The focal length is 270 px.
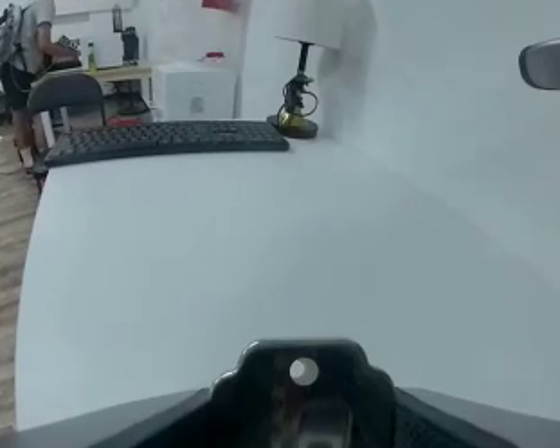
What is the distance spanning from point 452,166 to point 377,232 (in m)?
0.224

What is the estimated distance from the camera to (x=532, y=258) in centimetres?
31.6

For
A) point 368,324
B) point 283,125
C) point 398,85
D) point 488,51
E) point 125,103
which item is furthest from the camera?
point 125,103

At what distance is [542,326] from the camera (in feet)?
0.728

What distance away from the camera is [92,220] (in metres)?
0.284

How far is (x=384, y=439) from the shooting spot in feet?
0.203

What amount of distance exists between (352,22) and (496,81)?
353mm

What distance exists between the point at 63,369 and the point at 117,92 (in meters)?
4.913

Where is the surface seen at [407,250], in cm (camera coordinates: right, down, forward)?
(15.7, 3.1, 30.9)

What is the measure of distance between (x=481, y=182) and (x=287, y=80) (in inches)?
24.24

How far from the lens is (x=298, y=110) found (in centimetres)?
62.5

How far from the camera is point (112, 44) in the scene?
166.6cm

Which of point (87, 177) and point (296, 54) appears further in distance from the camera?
point (296, 54)

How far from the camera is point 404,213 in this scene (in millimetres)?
387

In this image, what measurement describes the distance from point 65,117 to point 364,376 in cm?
339.3

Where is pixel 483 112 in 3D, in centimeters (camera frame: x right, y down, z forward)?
(31.9, -18.9, 35.6)

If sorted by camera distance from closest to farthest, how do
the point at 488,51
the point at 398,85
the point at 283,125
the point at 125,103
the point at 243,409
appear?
the point at 243,409 → the point at 488,51 → the point at 398,85 → the point at 283,125 → the point at 125,103

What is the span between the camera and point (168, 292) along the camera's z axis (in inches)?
8.51

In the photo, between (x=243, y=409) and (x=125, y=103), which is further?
(x=125, y=103)

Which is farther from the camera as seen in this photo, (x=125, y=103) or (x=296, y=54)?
(x=125, y=103)

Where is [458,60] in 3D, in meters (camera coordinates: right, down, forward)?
(0.291, -0.286, 0.371)

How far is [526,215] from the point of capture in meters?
0.319

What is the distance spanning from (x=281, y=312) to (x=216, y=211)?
0.535ft
